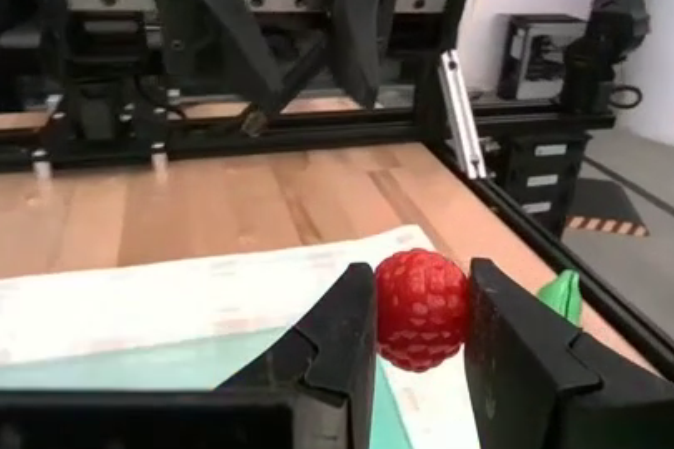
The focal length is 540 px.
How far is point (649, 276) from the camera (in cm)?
196.5
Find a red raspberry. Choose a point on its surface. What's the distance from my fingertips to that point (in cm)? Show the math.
Where the fingertips would meet: pixel (420, 288), depth ~ 11.0 cm
Red raspberry: pixel (420, 310), depth ~ 9.5 cm
Ahead = object depth - fingertip depth = 9.5 - 11.0 = -1.5 cm
Right of the fingertips ~ -0.1 cm
Down from the fingertips ~ 0.1 cm
Total distance = sqrt(ahead**2 + right**2 + down**2) = sqrt((-1.5)**2 + (-0.1)**2 + 0.1**2) = 1.5 cm
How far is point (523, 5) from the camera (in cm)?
350.4
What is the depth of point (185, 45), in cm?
22.9
